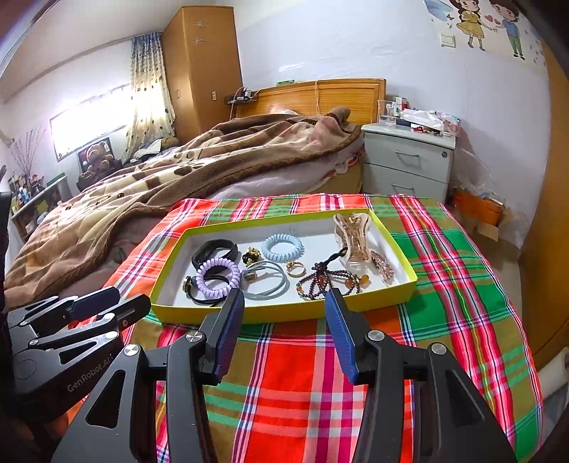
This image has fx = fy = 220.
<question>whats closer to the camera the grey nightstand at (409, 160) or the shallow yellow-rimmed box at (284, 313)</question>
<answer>shallow yellow-rimmed box</answer>
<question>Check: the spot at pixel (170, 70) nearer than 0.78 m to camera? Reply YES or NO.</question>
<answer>NO</answer>
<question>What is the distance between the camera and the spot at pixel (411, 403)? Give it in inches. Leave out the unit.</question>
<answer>4.5</answer>
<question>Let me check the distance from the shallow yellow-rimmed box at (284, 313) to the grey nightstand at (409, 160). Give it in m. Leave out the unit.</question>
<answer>0.810</answer>
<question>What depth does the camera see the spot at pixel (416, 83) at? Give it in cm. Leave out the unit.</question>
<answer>83.1</answer>
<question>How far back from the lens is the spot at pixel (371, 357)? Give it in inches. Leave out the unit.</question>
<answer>2.7</answer>
